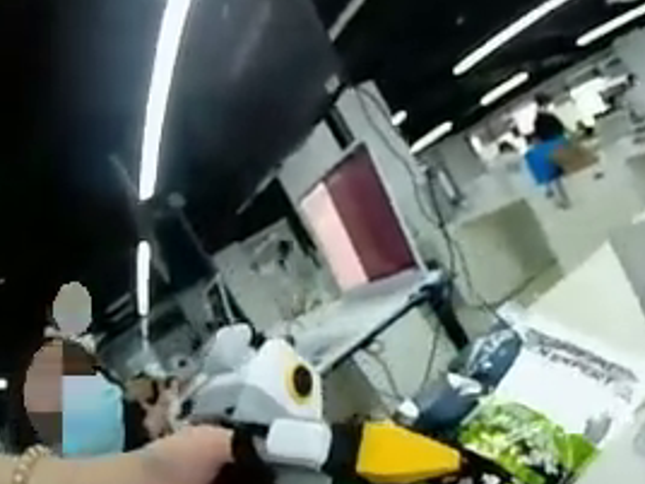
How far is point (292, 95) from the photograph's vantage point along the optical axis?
2.451 feet

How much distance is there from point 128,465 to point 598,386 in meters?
0.283

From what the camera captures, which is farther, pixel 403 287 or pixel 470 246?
pixel 470 246

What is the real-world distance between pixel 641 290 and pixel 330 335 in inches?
26.87

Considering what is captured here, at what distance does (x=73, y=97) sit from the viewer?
9.681 feet

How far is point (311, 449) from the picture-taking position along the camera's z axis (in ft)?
0.784

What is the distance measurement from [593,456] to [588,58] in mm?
5741

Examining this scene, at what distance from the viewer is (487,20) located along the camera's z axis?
4.594 meters

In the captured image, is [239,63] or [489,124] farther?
[489,124]

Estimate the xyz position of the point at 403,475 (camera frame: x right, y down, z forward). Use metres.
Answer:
(0.035, 0.109, 0.219)

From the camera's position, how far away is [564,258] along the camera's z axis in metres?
2.892

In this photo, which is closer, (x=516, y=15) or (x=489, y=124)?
(x=516, y=15)

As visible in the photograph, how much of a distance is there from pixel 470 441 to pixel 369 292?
685 millimetres

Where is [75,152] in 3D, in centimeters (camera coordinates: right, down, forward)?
(-188.5, -72.4, 347.5)

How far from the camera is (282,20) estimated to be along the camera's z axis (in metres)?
0.687

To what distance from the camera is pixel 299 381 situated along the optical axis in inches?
12.74

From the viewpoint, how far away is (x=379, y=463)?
22.4 centimetres

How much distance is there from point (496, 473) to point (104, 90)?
346.2 centimetres

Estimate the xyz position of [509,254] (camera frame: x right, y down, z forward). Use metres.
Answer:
(1.368, 0.073, 3.579)

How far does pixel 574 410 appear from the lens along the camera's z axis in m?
0.213

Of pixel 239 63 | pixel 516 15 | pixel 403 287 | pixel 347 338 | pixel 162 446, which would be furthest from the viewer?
pixel 516 15

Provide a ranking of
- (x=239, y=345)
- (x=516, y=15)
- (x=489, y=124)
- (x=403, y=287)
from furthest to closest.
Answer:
(x=489, y=124) > (x=516, y=15) > (x=403, y=287) > (x=239, y=345)

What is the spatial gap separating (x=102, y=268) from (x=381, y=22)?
353.4 cm
